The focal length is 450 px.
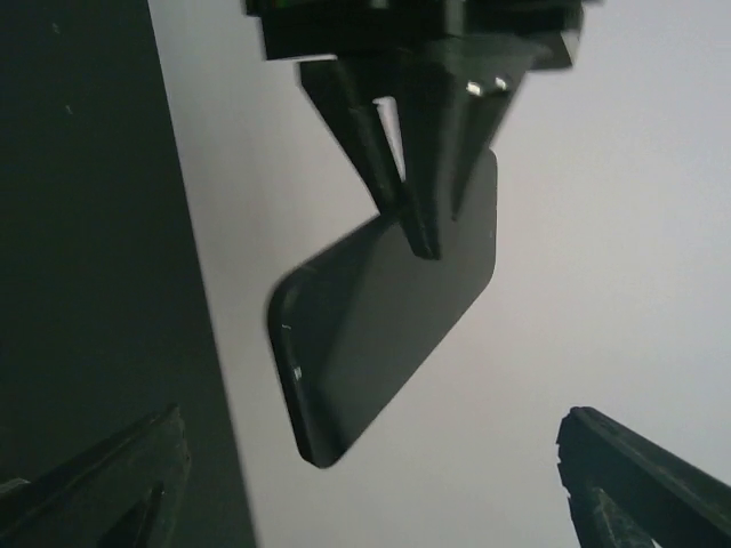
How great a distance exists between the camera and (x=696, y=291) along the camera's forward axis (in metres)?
0.507

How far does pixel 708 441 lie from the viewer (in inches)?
20.38

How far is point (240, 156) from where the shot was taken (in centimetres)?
61.6

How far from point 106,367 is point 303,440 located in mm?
385

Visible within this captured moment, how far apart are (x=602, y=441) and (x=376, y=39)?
0.108m

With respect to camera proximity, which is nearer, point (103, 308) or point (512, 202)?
point (103, 308)

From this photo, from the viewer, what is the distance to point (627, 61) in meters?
0.503

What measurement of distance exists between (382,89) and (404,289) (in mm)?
67

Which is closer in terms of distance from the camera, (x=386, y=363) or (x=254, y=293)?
(x=386, y=363)

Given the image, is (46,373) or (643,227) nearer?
(46,373)

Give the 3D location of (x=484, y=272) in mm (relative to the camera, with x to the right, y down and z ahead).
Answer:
(62, -2, 224)

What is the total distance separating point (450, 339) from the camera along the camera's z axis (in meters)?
0.574

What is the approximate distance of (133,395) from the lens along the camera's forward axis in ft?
1.516

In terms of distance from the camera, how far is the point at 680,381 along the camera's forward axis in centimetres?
51.9

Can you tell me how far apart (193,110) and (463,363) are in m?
0.507

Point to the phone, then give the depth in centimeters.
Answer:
(388, 321), 15.1 centimeters

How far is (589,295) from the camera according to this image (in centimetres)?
53.4

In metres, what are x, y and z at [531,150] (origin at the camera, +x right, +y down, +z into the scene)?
(0.206, -0.151, 0.537)
